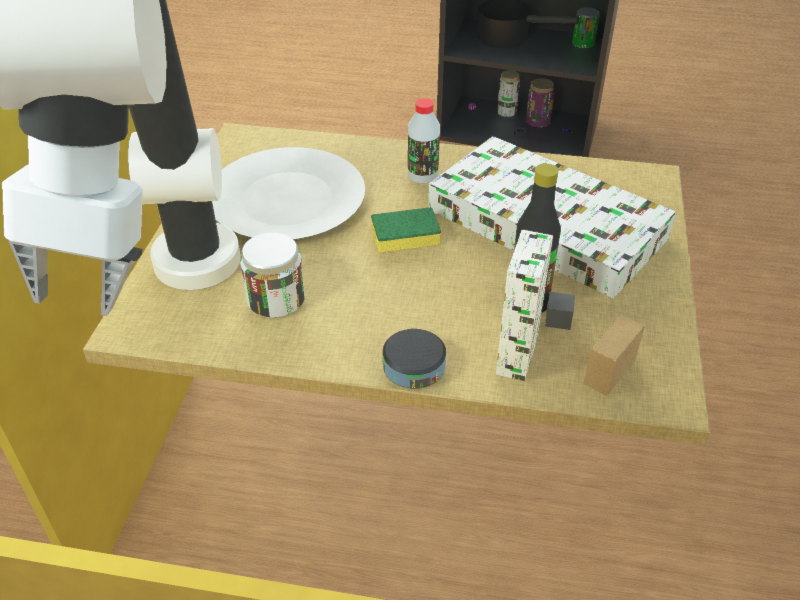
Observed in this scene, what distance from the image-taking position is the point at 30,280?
0.701 metres

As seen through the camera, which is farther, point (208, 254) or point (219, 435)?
point (219, 435)

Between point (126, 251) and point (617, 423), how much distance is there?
2.220 feet

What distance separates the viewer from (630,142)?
293.6 cm

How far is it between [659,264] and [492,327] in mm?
302

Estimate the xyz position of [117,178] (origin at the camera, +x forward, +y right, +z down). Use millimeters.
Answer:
(667, -222, -96)

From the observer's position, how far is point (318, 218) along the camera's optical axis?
138.4 cm

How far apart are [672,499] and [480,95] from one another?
1745 millimetres

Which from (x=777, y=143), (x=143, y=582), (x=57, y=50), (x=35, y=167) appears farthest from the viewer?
(x=777, y=143)

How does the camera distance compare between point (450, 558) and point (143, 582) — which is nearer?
point (143, 582)

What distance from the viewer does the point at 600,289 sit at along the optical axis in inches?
49.47

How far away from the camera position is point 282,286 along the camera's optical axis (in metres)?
1.179

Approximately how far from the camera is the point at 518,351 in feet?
3.601

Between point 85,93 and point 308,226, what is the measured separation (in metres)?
0.769

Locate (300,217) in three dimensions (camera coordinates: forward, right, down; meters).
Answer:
(1.389, -0.163, -0.135)

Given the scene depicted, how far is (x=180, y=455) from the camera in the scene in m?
1.961

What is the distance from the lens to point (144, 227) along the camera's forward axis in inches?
68.98
